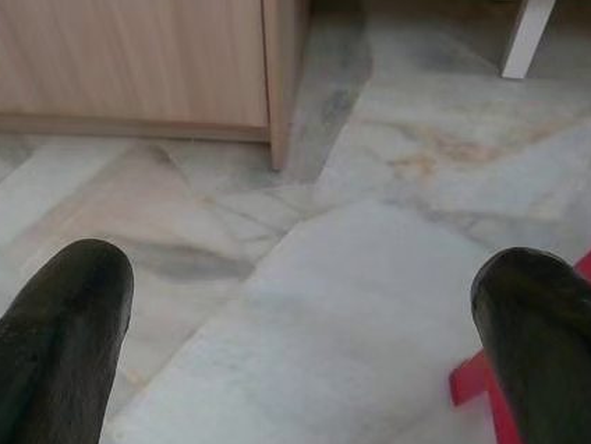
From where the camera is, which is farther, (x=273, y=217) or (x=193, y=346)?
(x=273, y=217)

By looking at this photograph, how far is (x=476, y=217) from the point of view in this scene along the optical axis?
0.835m

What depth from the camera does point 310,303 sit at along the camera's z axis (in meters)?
0.741

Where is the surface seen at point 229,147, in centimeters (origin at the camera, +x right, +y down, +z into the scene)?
(-11.0, -12.0, 91.5)

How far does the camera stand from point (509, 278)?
95mm

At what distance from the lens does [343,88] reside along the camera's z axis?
3.295 feet

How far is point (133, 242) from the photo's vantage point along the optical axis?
80.0 centimetres

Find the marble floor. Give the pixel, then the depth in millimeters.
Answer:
(346, 341), 707 millimeters

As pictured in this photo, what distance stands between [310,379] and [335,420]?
58mm

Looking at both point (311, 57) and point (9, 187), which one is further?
point (311, 57)

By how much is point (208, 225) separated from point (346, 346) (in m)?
0.271

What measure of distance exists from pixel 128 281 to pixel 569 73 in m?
1.091

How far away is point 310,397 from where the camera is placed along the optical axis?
66.0 cm

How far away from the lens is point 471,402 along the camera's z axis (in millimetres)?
657

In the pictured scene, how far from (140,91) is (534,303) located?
0.763 metres

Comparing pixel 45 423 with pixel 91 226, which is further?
pixel 91 226

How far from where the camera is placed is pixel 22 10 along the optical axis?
2.282 feet

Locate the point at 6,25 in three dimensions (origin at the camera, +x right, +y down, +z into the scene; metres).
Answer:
(-0.375, -0.254, 0.717)
